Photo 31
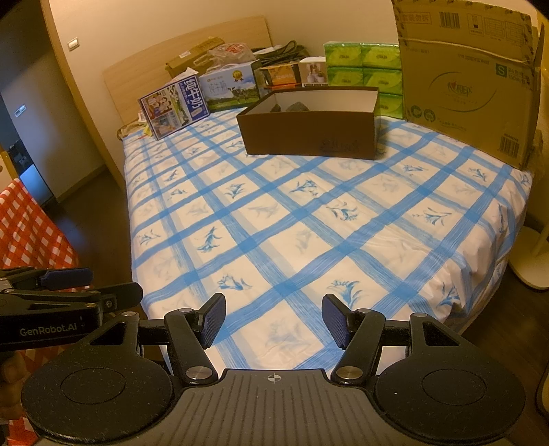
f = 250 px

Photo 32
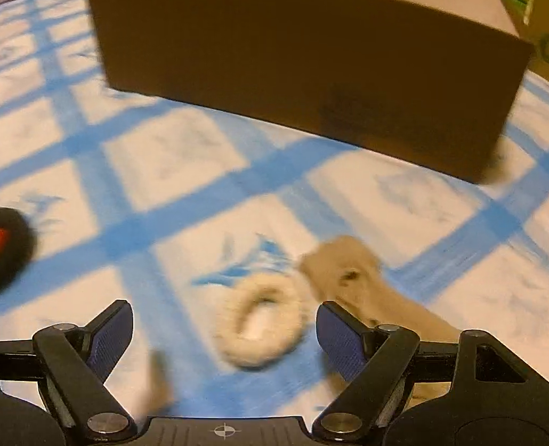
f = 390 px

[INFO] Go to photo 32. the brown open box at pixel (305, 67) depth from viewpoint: 10.1 inches
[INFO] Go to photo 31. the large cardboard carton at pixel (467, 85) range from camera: 16.2 inches
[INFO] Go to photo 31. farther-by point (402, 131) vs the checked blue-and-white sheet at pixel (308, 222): 6.9 inches
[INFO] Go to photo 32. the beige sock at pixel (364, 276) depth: 8.0 inches
